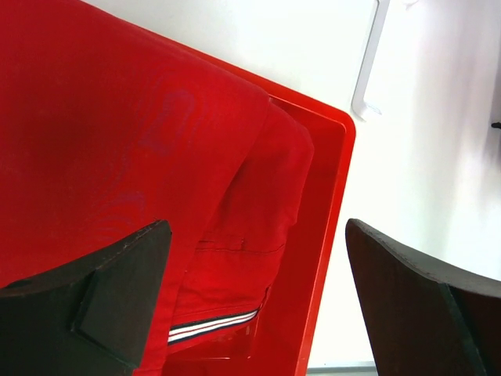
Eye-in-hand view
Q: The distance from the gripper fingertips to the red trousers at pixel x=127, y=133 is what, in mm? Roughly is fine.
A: 97 mm
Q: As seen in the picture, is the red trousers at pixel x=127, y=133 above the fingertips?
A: yes
